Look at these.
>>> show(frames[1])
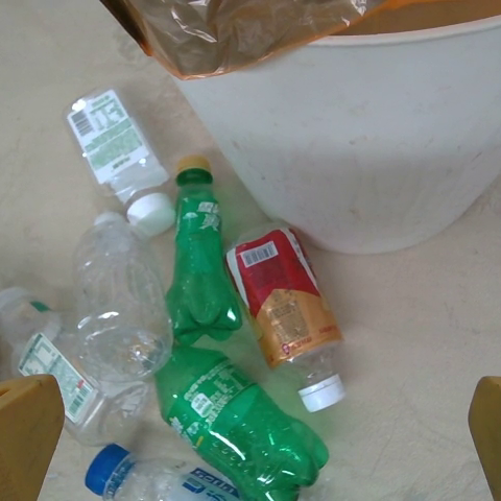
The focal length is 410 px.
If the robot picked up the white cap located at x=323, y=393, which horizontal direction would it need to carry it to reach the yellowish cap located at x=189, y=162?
Left.

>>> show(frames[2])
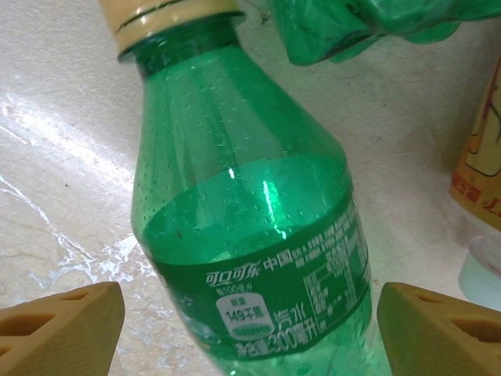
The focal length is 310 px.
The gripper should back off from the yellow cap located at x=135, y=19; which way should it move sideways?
Right.

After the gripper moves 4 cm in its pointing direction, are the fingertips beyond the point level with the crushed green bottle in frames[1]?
No.

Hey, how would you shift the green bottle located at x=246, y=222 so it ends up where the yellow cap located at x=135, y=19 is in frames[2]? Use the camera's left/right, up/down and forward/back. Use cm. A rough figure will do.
2 cm left, 4 cm up, 0 cm back.

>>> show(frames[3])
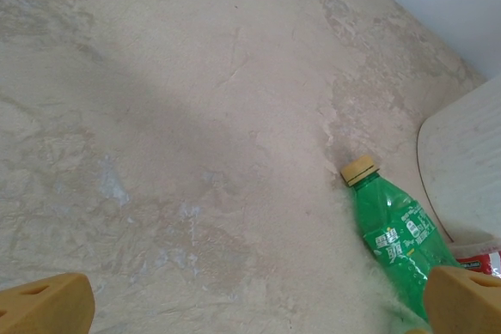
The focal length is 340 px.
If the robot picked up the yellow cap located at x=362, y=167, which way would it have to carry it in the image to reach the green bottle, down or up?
Down.

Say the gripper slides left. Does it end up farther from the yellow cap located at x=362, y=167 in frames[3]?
Yes.

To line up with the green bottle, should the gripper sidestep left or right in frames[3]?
Right.

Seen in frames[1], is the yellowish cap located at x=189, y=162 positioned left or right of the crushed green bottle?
Left.

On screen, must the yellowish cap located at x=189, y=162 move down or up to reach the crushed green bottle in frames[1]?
Down.

